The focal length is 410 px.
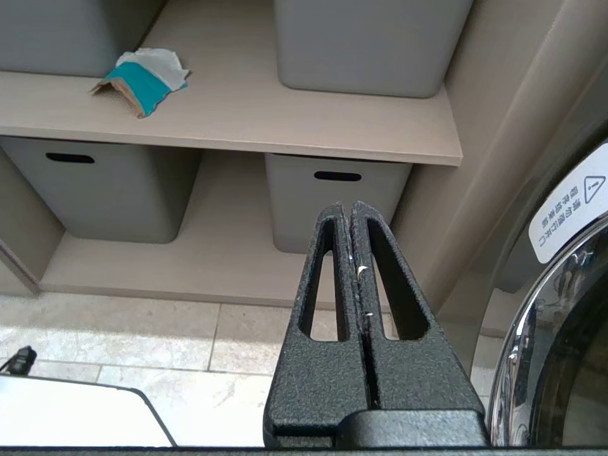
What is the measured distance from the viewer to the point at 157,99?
0.578m

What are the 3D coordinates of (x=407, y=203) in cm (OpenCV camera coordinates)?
(21.1, -4.9, 81.9)

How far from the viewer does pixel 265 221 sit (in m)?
0.985

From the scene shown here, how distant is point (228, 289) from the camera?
88.4cm

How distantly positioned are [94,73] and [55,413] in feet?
1.514

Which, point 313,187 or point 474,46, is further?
point 313,187

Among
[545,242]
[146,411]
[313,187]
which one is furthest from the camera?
[313,187]

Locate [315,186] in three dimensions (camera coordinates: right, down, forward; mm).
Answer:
(22, -77, 753)

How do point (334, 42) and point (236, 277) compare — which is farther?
point (236, 277)

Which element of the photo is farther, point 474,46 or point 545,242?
point 474,46

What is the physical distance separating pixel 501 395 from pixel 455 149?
1.096 feet

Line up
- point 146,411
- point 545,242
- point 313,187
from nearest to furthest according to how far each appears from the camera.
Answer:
point 545,242
point 146,411
point 313,187

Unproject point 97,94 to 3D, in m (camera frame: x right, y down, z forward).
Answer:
(-0.294, -0.191, 0.584)

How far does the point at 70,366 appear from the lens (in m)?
0.799

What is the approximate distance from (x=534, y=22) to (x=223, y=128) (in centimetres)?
38.2

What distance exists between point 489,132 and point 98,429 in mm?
597

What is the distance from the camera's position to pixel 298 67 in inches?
22.71

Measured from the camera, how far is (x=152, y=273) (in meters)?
0.898

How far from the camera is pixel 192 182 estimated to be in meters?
1.038

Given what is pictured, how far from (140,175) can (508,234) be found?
62.1 cm

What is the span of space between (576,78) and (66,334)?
3.129 feet

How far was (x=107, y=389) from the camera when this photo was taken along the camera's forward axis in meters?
0.533

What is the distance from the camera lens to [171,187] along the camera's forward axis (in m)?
0.887
